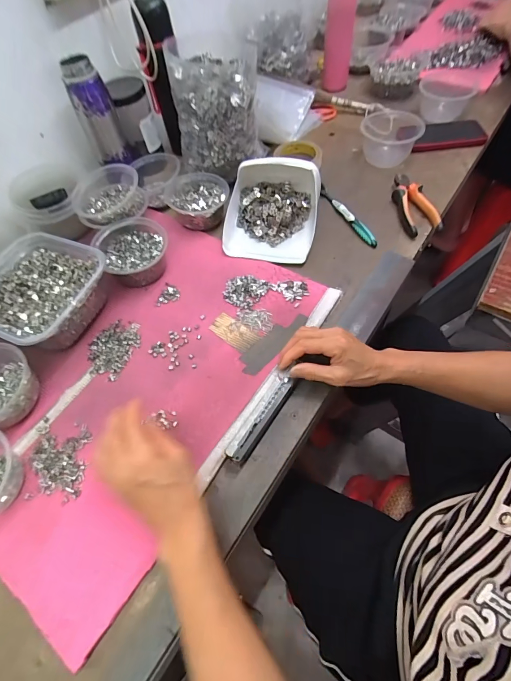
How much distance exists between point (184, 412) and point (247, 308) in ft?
0.586

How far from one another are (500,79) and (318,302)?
2.686 feet

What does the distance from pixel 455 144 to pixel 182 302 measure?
640mm

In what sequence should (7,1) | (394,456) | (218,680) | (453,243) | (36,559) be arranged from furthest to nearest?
1. (453,243)
2. (394,456)
3. (7,1)
4. (36,559)
5. (218,680)

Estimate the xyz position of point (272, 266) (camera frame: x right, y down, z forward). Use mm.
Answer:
(28, -121, 559)

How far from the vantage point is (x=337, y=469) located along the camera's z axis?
1036mm

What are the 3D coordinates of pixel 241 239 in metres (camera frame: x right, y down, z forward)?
(-0.025, -0.175, 0.591)

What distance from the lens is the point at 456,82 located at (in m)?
0.816

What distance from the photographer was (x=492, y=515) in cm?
29.1

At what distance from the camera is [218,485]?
1.318 ft

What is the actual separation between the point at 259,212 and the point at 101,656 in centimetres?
60.9

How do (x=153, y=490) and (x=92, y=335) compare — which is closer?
(x=153, y=490)

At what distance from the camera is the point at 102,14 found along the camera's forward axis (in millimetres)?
582

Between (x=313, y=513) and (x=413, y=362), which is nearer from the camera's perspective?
(x=413, y=362)

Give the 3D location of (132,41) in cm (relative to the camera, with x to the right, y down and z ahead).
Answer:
(-22.0, -53.4, 60.8)

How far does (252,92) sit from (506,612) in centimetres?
67.6

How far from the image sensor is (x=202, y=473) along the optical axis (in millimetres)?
398

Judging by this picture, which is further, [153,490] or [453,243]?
[453,243]

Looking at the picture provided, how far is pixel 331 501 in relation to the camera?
58.1 centimetres

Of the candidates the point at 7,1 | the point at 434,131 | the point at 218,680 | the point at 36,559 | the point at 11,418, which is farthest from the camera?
the point at 434,131

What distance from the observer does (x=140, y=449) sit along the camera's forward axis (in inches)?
13.06

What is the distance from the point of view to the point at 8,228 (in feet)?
1.922

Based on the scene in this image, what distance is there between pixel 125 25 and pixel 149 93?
0.326 feet
